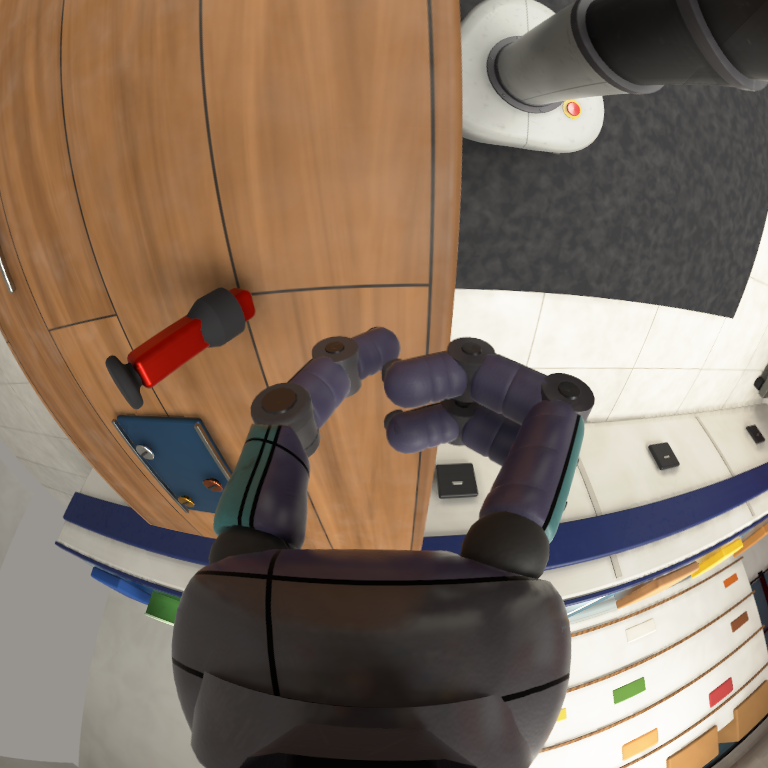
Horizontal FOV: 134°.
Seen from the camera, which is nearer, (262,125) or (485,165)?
(262,125)

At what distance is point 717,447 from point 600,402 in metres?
0.97

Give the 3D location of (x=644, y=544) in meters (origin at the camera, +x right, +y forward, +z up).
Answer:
(1.059, 0.923, -0.653)

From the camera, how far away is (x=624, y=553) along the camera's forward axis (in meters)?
0.93

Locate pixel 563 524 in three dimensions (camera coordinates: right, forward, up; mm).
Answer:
(690, 1052, -540)

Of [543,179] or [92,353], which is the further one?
[543,179]

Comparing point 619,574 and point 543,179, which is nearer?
point 543,179

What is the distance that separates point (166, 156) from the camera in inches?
5.90

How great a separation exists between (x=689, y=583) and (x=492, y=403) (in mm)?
3328

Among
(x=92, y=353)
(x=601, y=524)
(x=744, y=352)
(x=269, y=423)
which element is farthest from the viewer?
(x=744, y=352)

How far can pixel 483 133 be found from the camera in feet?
1.70

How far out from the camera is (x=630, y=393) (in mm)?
1351

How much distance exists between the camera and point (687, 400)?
1385 mm

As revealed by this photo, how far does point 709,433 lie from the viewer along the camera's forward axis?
1293mm

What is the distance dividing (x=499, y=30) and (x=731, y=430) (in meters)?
2.49

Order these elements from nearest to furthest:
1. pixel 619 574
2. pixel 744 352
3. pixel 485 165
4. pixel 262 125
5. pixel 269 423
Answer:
pixel 269 423 < pixel 262 125 < pixel 485 165 < pixel 619 574 < pixel 744 352

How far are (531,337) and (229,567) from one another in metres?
1.29

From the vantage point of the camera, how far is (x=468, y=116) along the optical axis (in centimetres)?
49.4

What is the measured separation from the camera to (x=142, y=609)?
6.168 ft

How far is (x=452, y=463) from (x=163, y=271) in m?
1.30

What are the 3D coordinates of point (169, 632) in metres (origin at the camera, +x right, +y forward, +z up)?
(-1.813, 1.779, -2.100)

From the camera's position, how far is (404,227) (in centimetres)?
19.3

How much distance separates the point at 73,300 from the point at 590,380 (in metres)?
1.66
